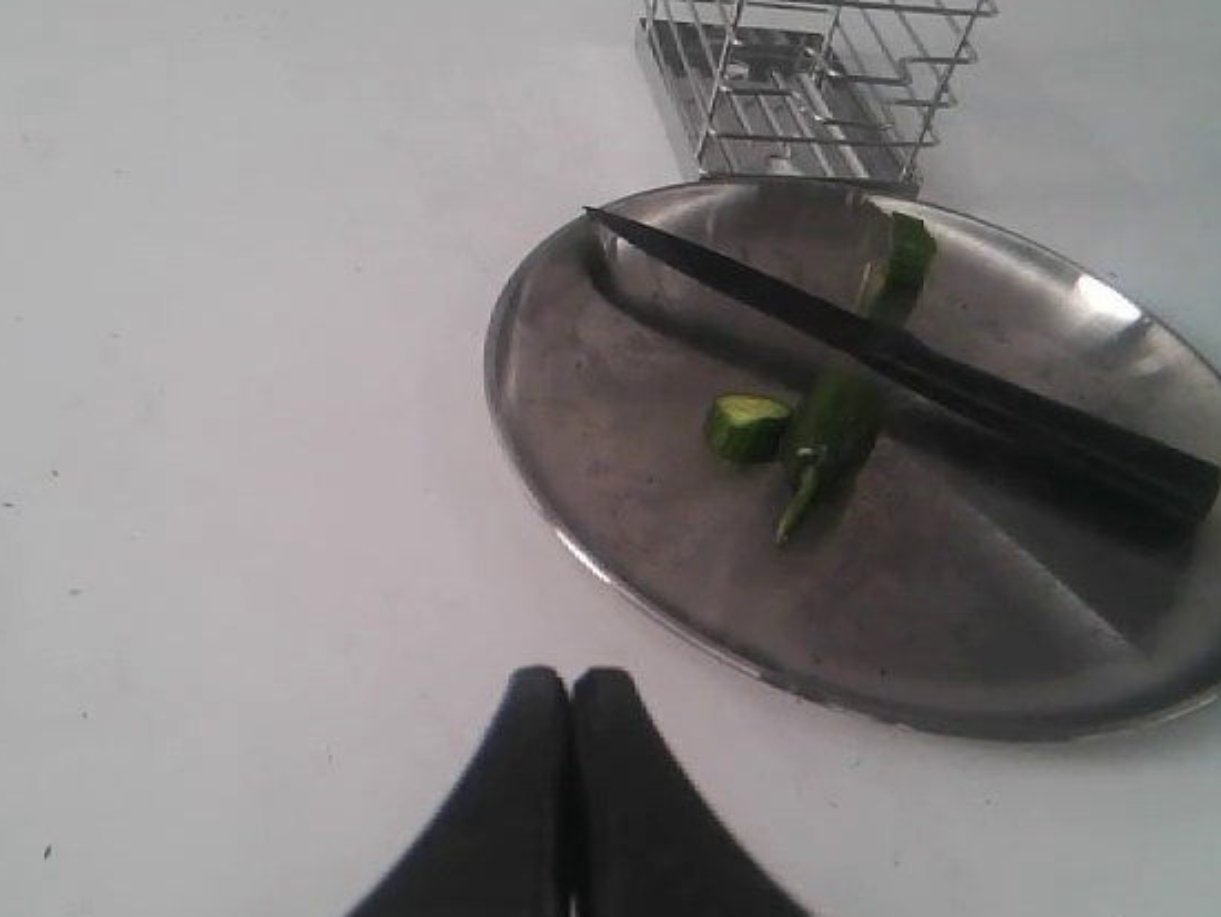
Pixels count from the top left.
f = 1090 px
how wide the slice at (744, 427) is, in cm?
Approximately 2.5 cm.
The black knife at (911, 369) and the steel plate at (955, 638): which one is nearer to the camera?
It's the steel plate.
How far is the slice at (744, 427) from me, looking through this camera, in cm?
Looks like 34.2 cm.
